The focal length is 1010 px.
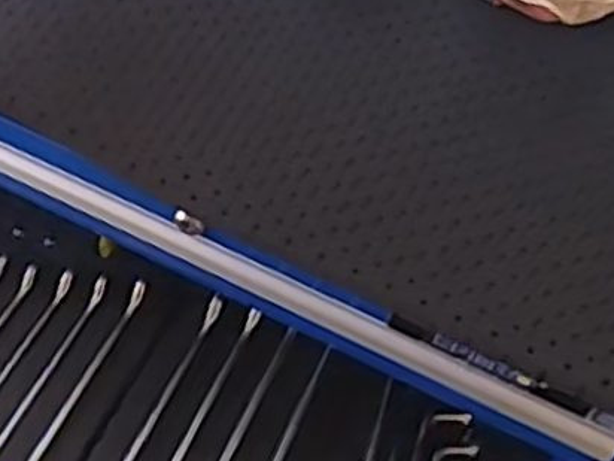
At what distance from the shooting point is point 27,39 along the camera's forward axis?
67.4cm

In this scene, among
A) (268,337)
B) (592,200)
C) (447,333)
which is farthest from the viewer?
(268,337)

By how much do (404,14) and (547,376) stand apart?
0.980 ft

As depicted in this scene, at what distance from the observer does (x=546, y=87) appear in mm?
745

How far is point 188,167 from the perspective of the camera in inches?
25.59

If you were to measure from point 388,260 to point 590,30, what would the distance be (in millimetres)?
277

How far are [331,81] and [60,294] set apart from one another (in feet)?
0.855

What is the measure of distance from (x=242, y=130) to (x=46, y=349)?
0.734 feet

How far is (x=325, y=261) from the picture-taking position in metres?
0.633

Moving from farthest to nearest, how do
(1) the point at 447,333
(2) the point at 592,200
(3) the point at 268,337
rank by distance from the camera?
(3) the point at 268,337 → (2) the point at 592,200 → (1) the point at 447,333

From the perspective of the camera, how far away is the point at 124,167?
64.0 centimetres

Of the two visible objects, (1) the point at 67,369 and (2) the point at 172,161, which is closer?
(2) the point at 172,161

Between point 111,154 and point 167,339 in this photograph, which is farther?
point 167,339

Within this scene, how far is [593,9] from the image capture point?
0.772 meters

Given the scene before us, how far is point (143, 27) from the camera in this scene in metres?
0.703

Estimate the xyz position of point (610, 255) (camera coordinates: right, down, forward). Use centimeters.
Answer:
(19.4, 1.5, 67.0)

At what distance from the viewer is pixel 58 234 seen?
80.2 cm

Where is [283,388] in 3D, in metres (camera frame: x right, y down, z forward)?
(-0.018, 0.115, 0.749)

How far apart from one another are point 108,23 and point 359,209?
0.729ft

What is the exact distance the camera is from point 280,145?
67.7 cm

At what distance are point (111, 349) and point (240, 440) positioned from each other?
0.117m

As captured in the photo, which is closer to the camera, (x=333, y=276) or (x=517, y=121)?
(x=333, y=276)

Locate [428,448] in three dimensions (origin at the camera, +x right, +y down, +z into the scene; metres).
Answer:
(0.086, 0.156, 0.748)
